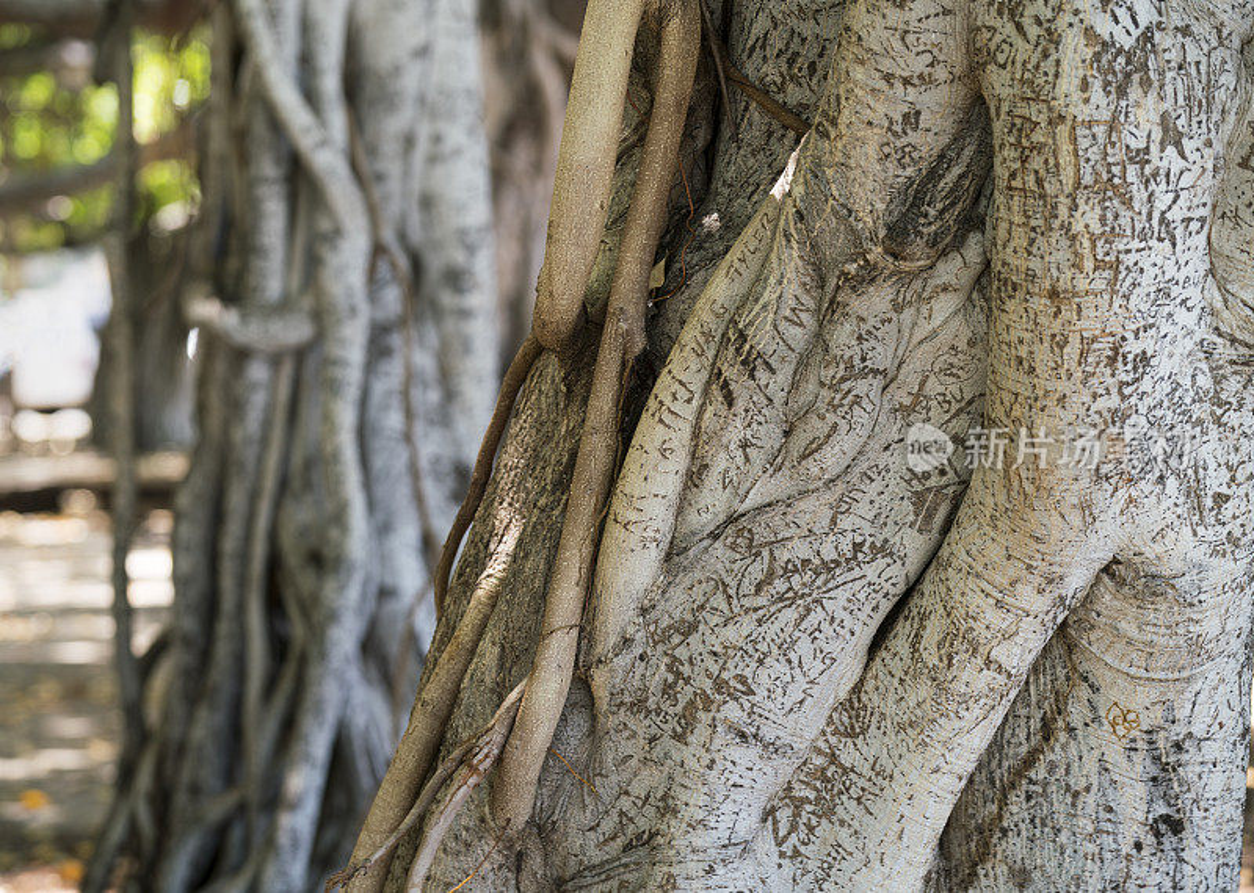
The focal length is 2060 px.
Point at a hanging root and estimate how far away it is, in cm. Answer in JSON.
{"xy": [430, 723], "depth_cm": 250.9}
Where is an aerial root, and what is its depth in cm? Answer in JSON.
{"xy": [485, 461], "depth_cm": 262.9}
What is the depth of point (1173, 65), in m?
2.057
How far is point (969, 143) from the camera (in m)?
2.210
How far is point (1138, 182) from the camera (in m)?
2.067
